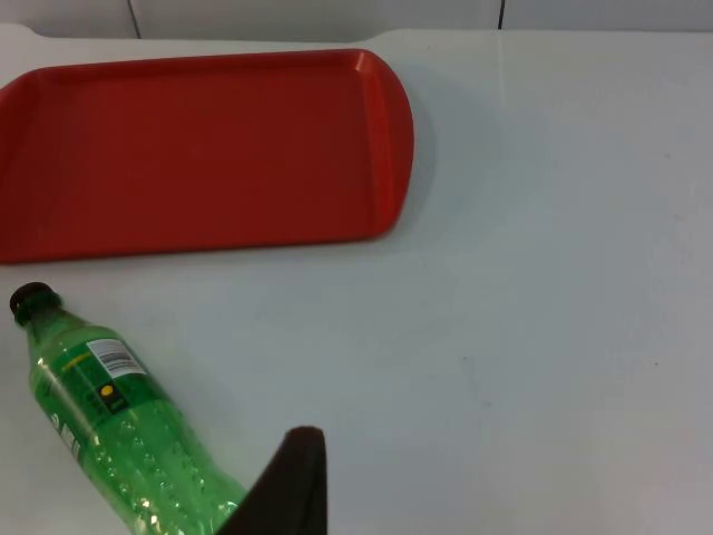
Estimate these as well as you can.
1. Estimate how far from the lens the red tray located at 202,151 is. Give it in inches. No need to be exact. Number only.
24
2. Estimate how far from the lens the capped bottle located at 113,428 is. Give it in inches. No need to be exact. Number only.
15
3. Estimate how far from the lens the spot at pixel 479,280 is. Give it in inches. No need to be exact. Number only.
20
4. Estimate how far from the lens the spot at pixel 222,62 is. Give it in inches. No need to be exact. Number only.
26
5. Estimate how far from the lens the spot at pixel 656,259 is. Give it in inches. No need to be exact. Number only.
20
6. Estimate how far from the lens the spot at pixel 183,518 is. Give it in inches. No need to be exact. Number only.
14
